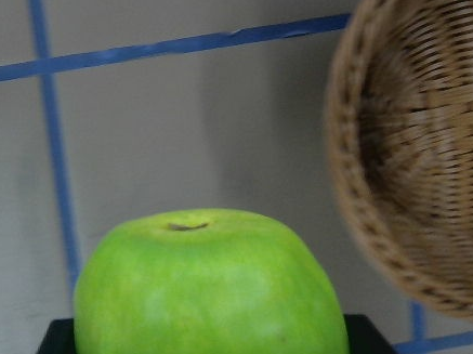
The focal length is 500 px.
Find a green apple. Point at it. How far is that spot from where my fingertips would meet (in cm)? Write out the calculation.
Where the fingertips would meet: at (205, 335), depth ≈ 16.0 cm
Green apple: at (208, 313), depth ≈ 12.8 cm
Forward = object depth - fingertip depth = 12.8 - 16.0 = -3.2 cm
Right of the fingertips ≈ -0.2 cm
Down from the fingertips ≈ -1.7 cm
Distance = sqrt(forward^2 + right^2 + down^2) = sqrt((-3.2)^2 + (-0.2)^2 + (-1.7)^2) = 3.6 cm
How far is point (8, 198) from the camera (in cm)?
34.3
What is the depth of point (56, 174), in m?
0.342
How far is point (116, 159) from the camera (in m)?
0.343
